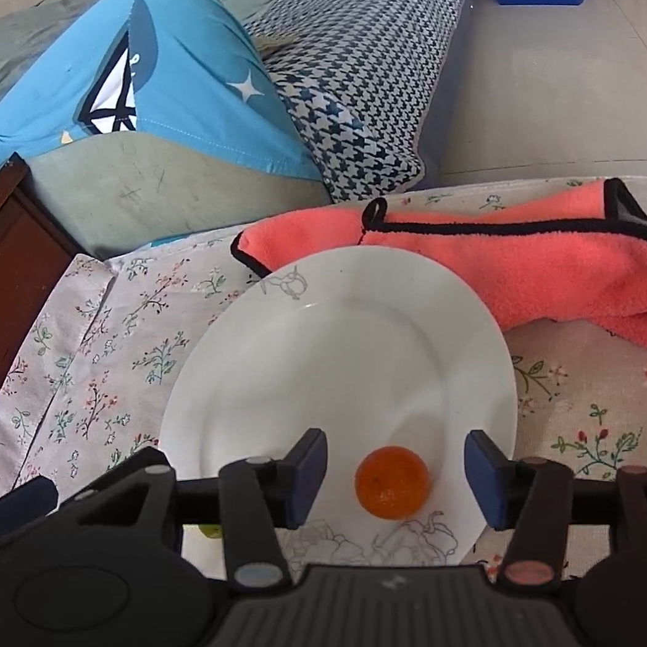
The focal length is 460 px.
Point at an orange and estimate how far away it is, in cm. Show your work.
Pixel: (391, 478)
Endpoints: (354, 483), (429, 483)
Apparent size = 429 - 354 = 75 px
Physical size ≈ 3.0 cm
Distance = focal length · physical size / apparent size = 460 · 3.0 / 75 = 18.4 cm
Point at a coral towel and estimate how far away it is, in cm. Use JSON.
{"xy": [583, 252], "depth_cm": 18.2}
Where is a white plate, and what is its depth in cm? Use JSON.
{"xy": [373, 347], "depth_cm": 23.3}
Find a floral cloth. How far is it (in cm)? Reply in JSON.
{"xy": [82, 400], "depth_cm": 32.5}
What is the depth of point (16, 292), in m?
0.37
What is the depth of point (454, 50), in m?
0.89
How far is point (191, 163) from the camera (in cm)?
33.5
